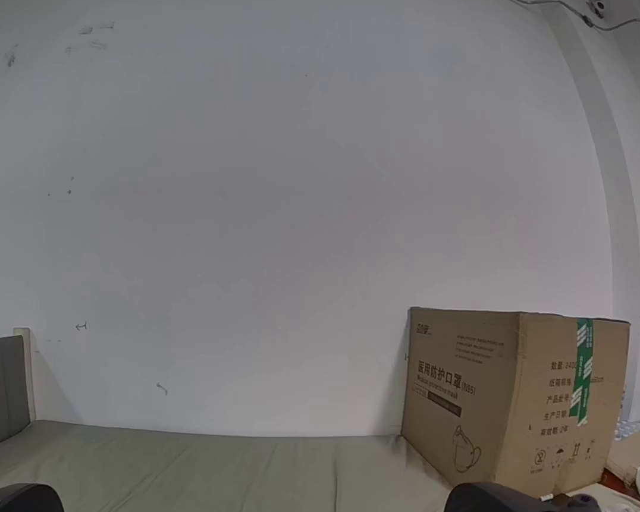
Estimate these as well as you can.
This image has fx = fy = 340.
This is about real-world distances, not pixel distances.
The spot at <408, 482> and the spot at <469, 210> sit about 1.08 m from each other.
The spot at <469, 230> and the spot at <383, 348> sit about 0.62 m from each other.
The spot at <354, 490> and the spot at <451, 62> sit about 1.86 m from each other.
The camera depth at the spot at <354, 490> is 0.73 m.
The spot at <383, 348> sits 1.23 m from the camera.
Of the two, the spot at <469, 210> and the spot at <408, 482>, the farther is the spot at <469, 210>.
